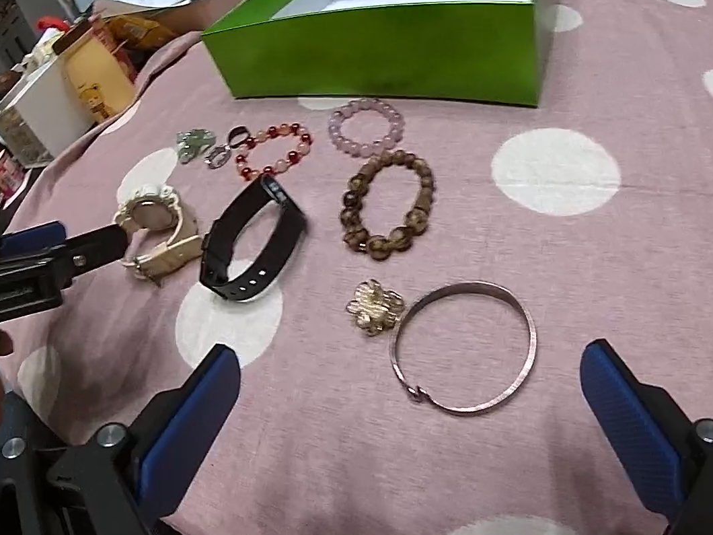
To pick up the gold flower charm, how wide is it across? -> Approximately 2.3 centimetres.
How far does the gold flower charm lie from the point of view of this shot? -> Its depth is about 17.7 centimetres.
